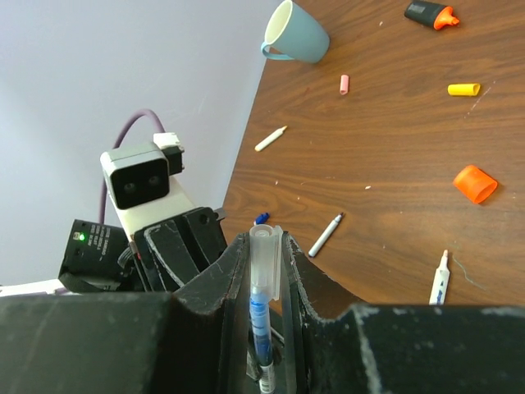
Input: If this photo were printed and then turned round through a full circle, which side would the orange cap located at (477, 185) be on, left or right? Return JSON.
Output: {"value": "right"}
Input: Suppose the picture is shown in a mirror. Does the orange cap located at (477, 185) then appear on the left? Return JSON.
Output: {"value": "yes"}
